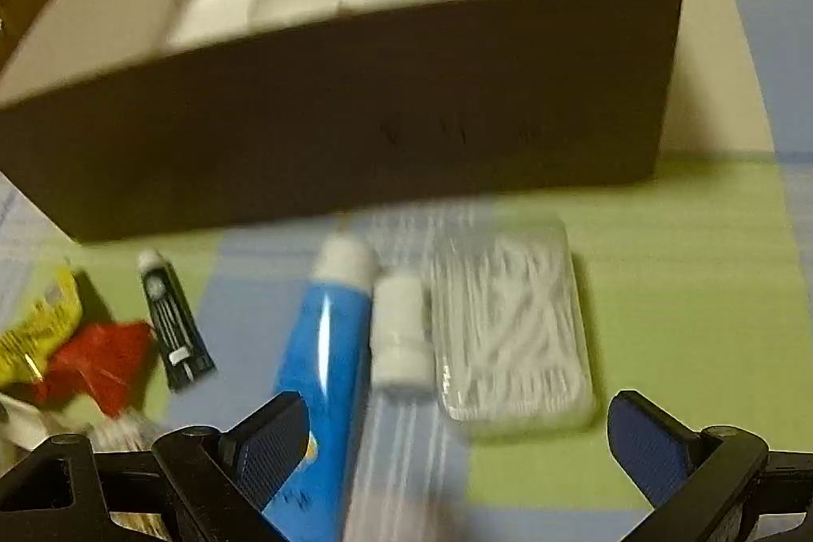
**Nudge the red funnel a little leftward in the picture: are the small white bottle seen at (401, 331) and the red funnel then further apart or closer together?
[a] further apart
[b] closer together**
[a] further apart

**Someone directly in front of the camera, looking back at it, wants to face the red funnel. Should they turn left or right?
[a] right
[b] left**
[a] right

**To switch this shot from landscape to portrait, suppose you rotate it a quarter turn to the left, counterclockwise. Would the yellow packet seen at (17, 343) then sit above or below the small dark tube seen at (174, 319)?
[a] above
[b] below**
[b] below

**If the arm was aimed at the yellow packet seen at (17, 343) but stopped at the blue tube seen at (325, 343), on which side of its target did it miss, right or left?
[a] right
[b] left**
[a] right

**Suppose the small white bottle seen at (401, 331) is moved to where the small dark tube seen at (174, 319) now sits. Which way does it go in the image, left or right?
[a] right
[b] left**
[b] left

